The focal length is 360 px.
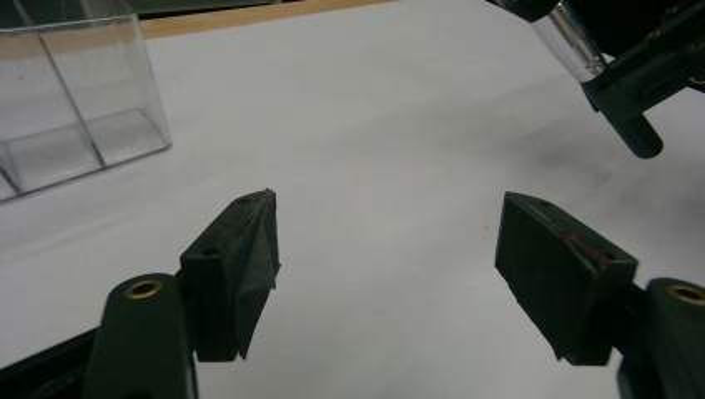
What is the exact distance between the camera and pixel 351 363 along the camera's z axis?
16.1 centimetres

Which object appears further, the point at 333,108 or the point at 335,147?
the point at 333,108

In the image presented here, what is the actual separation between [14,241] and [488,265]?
25.2 cm

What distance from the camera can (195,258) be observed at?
0.07 metres

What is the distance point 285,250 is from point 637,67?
24.1cm

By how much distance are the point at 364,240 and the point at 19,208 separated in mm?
191

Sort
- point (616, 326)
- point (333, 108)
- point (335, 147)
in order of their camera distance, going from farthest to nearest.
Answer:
1. point (333, 108)
2. point (335, 147)
3. point (616, 326)

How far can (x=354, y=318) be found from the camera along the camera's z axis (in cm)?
17.6

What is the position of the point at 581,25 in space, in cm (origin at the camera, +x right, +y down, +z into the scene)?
(12.8, -9.8, 20.1)

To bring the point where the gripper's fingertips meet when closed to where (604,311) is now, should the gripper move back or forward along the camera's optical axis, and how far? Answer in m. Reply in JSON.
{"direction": "back", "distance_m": 0.046}

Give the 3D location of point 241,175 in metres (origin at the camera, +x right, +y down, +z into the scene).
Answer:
(-0.072, -0.016, 0.235)

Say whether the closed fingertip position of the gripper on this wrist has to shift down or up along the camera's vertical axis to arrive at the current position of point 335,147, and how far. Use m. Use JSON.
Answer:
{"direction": "up", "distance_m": 0.047}

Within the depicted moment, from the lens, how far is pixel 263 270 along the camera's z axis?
3.44 inches

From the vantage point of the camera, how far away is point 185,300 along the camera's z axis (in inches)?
2.61

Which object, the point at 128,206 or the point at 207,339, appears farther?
the point at 128,206

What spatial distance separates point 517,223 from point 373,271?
0.12 m

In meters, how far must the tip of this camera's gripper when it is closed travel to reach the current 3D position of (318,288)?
0.09

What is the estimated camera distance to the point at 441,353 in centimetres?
16.9

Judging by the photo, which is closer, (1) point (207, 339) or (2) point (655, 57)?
(1) point (207, 339)

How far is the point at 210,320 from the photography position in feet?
0.23

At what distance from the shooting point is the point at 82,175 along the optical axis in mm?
214

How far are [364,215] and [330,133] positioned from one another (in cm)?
8.6

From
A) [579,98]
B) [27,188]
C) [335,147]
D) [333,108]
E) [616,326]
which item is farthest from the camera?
[579,98]

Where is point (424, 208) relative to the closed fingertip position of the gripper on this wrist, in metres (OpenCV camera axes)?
(0.037, -0.002, 0.122)

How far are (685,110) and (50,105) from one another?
551 millimetres

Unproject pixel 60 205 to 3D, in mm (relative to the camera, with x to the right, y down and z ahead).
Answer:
(-163, 3, 200)

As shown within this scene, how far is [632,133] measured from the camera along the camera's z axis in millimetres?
225
